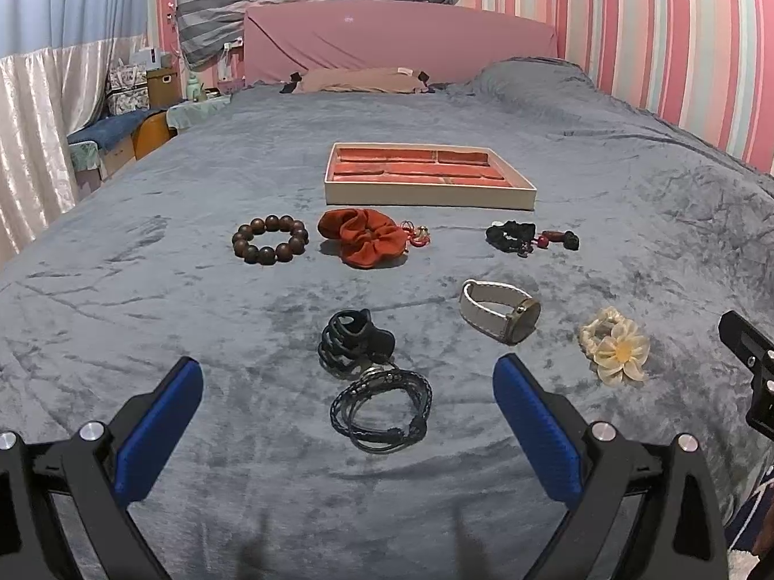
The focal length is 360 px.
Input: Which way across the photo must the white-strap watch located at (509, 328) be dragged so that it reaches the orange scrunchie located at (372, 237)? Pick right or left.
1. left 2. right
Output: 1. left
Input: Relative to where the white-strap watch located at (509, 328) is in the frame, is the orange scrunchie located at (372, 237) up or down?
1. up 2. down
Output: 1. up
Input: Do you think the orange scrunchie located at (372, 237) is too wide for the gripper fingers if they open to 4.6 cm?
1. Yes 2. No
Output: 1. Yes
